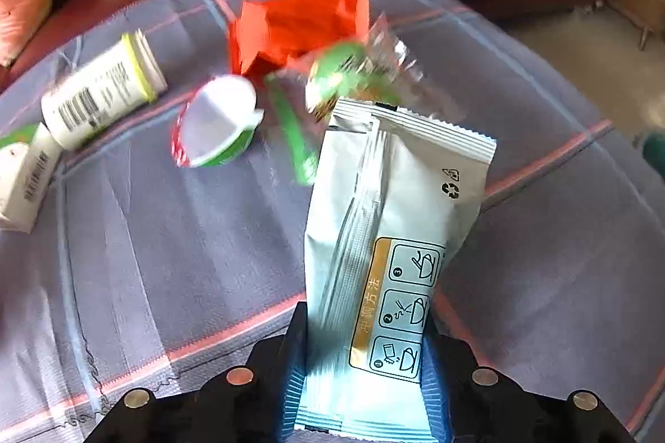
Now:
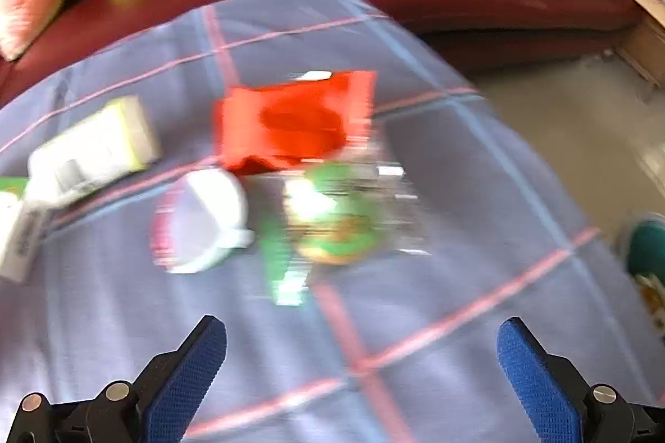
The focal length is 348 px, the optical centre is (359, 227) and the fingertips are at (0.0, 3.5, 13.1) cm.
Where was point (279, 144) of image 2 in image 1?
[287, 40]
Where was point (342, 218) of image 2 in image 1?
[364, 86]
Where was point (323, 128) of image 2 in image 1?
[328, 26]
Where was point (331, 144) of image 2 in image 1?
[337, 37]
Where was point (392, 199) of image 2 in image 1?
[410, 77]
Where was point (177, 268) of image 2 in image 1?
[196, 160]
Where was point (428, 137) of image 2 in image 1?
[434, 44]
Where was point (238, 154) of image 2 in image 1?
[248, 57]
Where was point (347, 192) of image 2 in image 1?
[365, 65]
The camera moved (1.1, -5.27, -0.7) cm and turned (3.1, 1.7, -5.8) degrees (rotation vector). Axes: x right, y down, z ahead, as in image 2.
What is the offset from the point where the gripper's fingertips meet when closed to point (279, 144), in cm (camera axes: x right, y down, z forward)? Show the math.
In image 1: (287, 40)
Lens distortion: too large to triangulate
Estimated depth ≈ 18.1 cm
Right of the camera ≈ -4.3 cm
Down from the camera ≈ -4.5 cm
Offset = (right, down, depth) - fingertips = (-4.3, -4.5, 18.1) - (0.0, 3.5, 13.1) = (-4.3, -8.0, 5.0) cm
If I closed now, would that point be between the fingertips? no
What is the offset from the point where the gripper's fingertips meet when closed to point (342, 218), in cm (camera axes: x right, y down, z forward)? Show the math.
In image 1: (364, 86)
Lens distortion: small
Corrected for the turn = (364, 86) rotated by (-3.1, -1.7, 5.8) degrees = (367, 108)
Parallax in y = 108 - 218 = -110 px
Pixels from centre = 108 - 227 = -119 px
Depth = (focal length · move down - pixels from centre · move ahead) / parallax = (348 · (-5.27) - (-119) · (-0.7)) / (-110) = (-1833.96 - 83.3) / (-110) = -1917.26 / (-110) = 17.4 cm
Right of the camera = (x - centre x) · depth / focal length = (342 - 359) · 17.4 / 348 = -0.8 cm
Down from the camera = (y - centre y) · depth / focal length = (218 - 227) · 17.4 / 348 = -0.5 cm
Offset = (right, down, depth) - fingertips = (-0.8, -0.5, 17.4) - (0.0, 3.5, 13.1) = (-0.8, -4.0, 4.3) cm
If I closed now, would that point be between the fingertips? no
